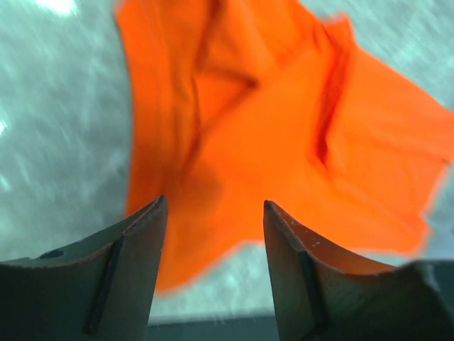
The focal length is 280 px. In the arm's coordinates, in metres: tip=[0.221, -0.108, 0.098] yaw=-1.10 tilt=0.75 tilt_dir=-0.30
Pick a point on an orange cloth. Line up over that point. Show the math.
Orange cloth: at (260, 101)
Going straight down, the gripper lands at: (161, 162)
Gap right in the image: about 0.078 m
Gap up in the image: about 0.043 m
Image right, in the arm's axes = (cos(yaw), sin(yaw)) = (cos(-1.10), sin(-1.10)) = (0.454, -0.891)
Image up, in the arm's axes = (-sin(yaw), cos(yaw)) = (0.891, 0.454)
Move = gap right * image right + gap up * image up = 0.078 * (0.454, -0.891) + 0.043 * (0.891, 0.454) = (0.074, -0.050) m
Target = tip + move = (0.221, -0.108) + (0.074, -0.050) = (0.295, -0.158) m
Length of the move = sqrt(0.074^2 + (-0.050)^2) = 0.089 m
Lined up before the move (within 0.02 m)? 0.089 >= 0.02, so no
